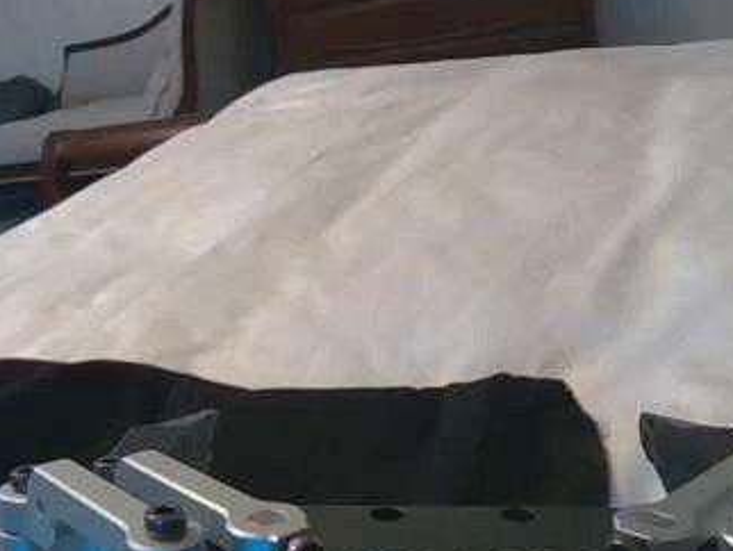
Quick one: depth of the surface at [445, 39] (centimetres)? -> approx. 306.1 centimetres
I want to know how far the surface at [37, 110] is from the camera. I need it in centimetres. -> approx. 387.0 centimetres
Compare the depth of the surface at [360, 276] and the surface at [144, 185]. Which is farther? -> the surface at [144, 185]
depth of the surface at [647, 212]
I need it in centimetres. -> approx. 68.9 centimetres
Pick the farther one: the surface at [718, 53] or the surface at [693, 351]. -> the surface at [718, 53]
